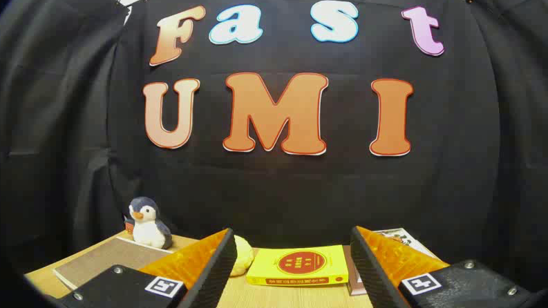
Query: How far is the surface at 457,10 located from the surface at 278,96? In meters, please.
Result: 0.965 m
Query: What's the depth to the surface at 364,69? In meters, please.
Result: 0.695 m
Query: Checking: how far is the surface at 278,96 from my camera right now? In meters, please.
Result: 0.743 m
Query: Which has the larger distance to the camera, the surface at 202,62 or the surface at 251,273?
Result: the surface at 202,62
